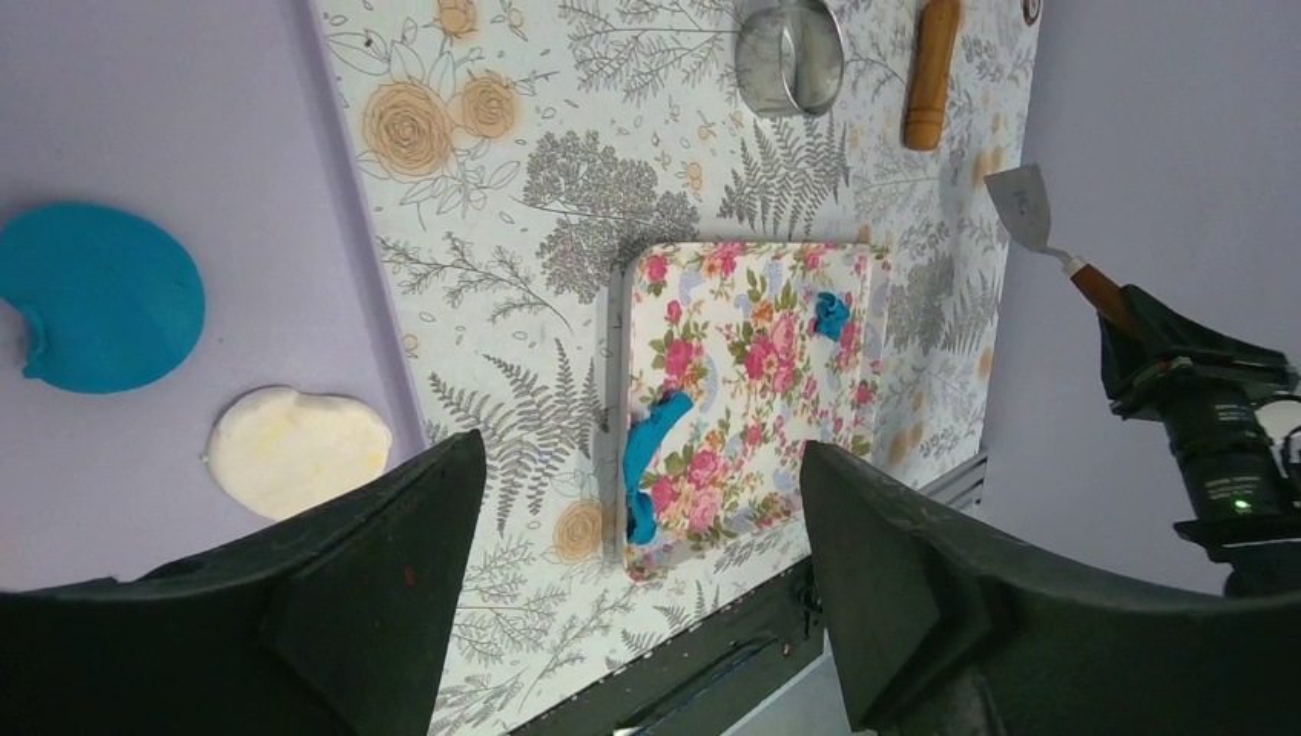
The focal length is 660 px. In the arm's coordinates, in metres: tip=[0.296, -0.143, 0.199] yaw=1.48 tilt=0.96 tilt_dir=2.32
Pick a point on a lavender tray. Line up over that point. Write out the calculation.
Lavender tray: at (169, 111)
Going straight down, the gripper lands at: (349, 350)
Gap right in the picture ≈ -0.053 m
Gap up in the picture ≈ 0.090 m
Picture right, in the arm's axes = (cos(yaw), sin(yaw)) = (cos(1.48), sin(1.48)) = (0.091, 0.996)
Picture up, in the arm's axes = (-sin(yaw), cos(yaw)) = (-0.996, 0.091)
Move = gap right · picture right + gap up · picture up = -0.053 · (0.091, 0.996) + 0.090 · (-0.996, 0.091) = (-0.094, -0.045) m
Goal = tip + move = (0.296, -0.143) + (-0.094, -0.045) = (0.202, -0.188) m
Distance to move = √((-0.094)² + (-0.045)²) = 0.104 m
Lined up already (within 0.02 m)? 0.104 ≥ 0.02, so no
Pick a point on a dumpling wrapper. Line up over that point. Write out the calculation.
Dumpling wrapper: at (299, 445)
Going straight down, the gripper lands at: (349, 350)
Gap right in the picture ≈ -0.024 m
Gap up in the picture ≈ -0.036 m
Picture right, in the arm's axes = (cos(yaw), sin(yaw)) = (cos(1.48), sin(1.48)) = (0.091, 0.996)
Picture up, in the arm's axes = (-sin(yaw), cos(yaw)) = (-0.996, 0.091)
Move = gap right · picture right + gap up · picture up = -0.024 · (0.091, 0.996) + (-0.036) · (-0.996, 0.091) = (0.034, -0.027) m
Goal = tip + move = (0.296, -0.143) + (0.034, -0.027) = (0.330, -0.170) m
Distance to move = √(0.034² + (-0.027)²) = 0.043 m
Lined up already (within 0.02 m)? 0.043 ≥ 0.02, so no
